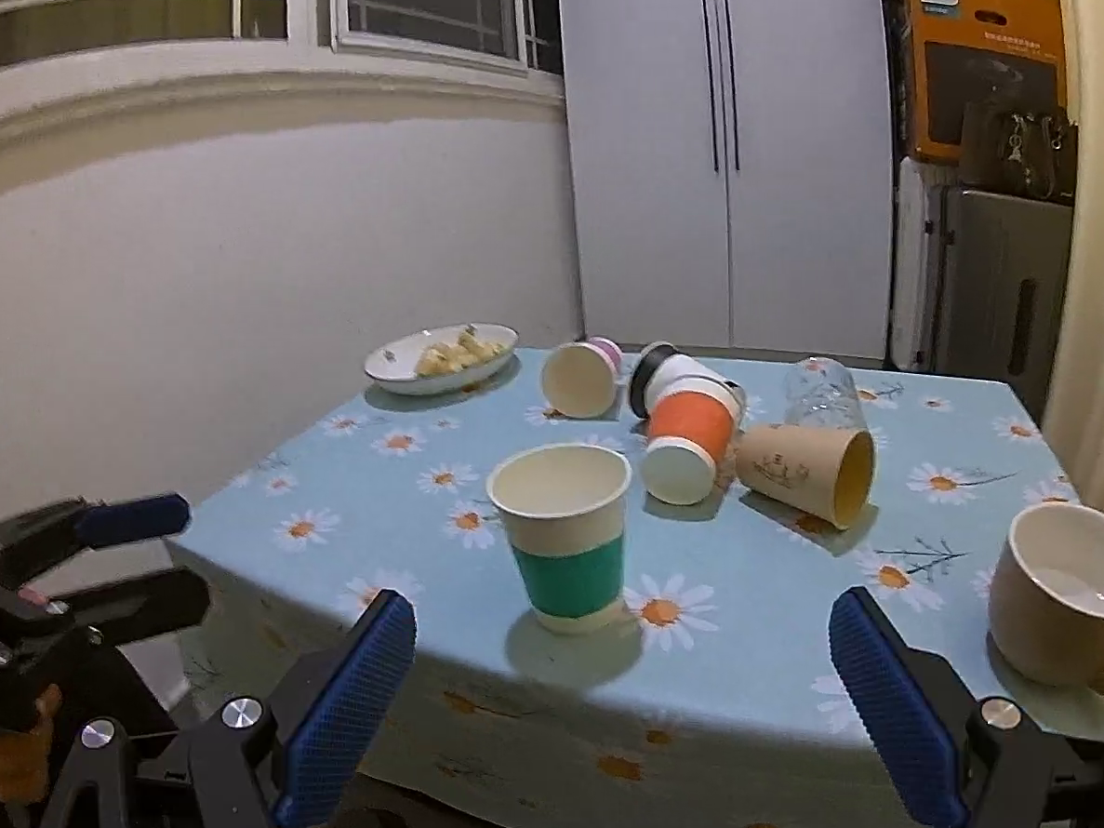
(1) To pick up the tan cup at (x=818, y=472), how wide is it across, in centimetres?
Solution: 5.8
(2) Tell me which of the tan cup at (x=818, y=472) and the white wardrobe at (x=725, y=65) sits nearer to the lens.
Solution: tan cup
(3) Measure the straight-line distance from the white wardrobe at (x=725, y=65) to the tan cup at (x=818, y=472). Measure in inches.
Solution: 61.3
